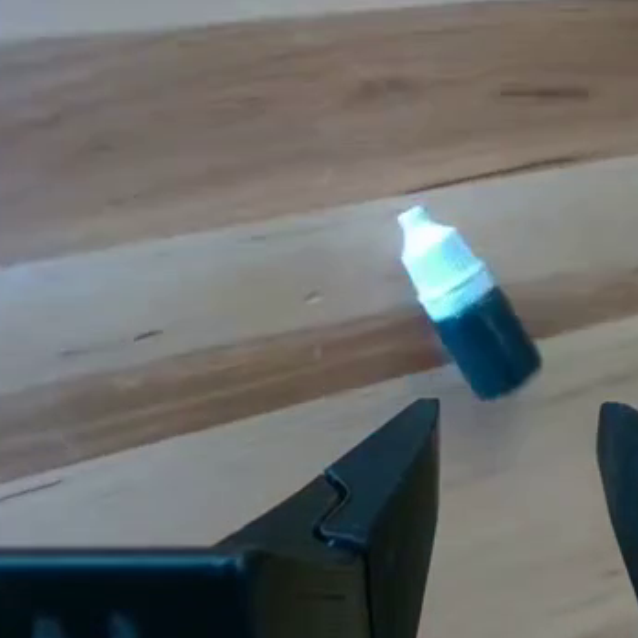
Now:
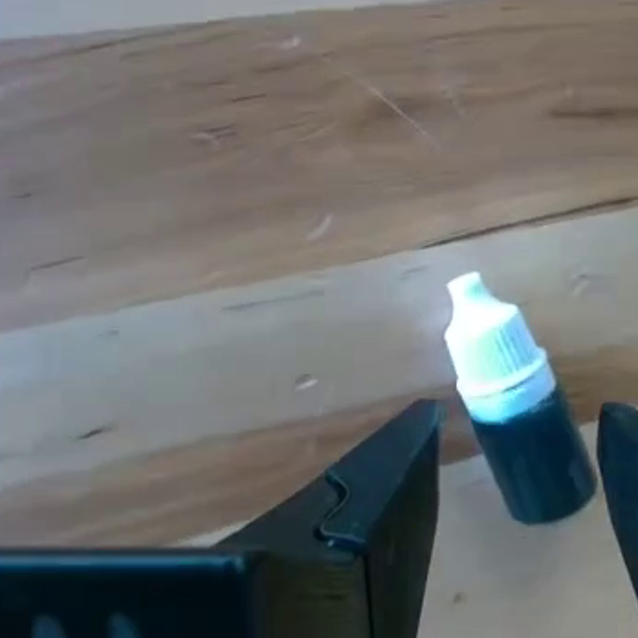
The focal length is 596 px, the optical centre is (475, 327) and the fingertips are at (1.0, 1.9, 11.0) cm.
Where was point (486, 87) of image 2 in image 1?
[451, 72]
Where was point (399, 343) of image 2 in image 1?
[384, 268]
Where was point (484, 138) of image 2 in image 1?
[449, 111]
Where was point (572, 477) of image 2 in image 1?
[514, 357]
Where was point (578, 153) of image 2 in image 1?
[522, 123]
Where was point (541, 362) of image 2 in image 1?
[479, 267]
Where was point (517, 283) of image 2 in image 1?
[479, 225]
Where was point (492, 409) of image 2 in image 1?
[443, 309]
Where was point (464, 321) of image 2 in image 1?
[413, 242]
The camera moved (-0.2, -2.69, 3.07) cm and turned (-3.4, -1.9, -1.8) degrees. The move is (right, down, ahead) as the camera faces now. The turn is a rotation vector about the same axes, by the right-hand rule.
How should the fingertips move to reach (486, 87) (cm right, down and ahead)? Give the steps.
In image 1: (451, 72)
Lens distortion: small
Corrected for the turn = (451, 72) rotated by (3.4, 1.9, 1.8) degrees = (479, 29)
Parallax in y = 29 - 87 = -58 px
Pixels from centre = 29 - 327 = -298 px
Depth = (focal length × move down - pixels from centre × move ahead) / parallax = (596 × (-2.69) - (-298) × 3.07) / (-58) = (-1603.24 - (-914.86)) / (-58) = -688.38 / (-58) = 11.9 cm
Right of the camera = (x - centre x) × depth / focal length = (486 - 475) × 11.9 / 596 = 0.2 cm
Down from the camera = (y - centre y) × depth / focal length = (87 - 327) × 11.9 / 596 = -4.8 cm
From the fingertips = (right, down, depth) - fingertips = (0.2, -4.8, 11.9) - (1.0, 1.9, 11.0) = (-0.8, -6.7, 0.9) cm
Between the fingers? no
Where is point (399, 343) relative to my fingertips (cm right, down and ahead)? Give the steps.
In image 1: (384, 268)
Lens distortion: small
Corrected for the turn = (384, 268) rotated by (3.4, 1.9, 1.8) degrees = (406, 230)
Parallax in y = 230 - 343 = -113 px
Pixels from centre = 230 - 327 = -97 px
Depth = (focal length × move down - pixels from centre × move ahead) / parallax = (596 × (-2.69) - (-97) × 3.07) / (-113) = (-1603.24 - (-297.79)) / (-113) = -1305.45 / (-113) = 11.6 cm
Right of the camera = (x - centre x) × depth / focal length = (399 - 475) × 11.6 / 596 = -1.5 cm
Down from the camera = (y - centre y) × depth / focal length = (343 - 327) × 11.6 / 596 = 0.3 cm
From the fingertips = (right, down, depth) - fingertips = (-1.5, 0.3, 11.6) - (1.0, 1.9, 11.0) = (-2.5, -1.6, 0.6) cm
Between the fingers? maybe
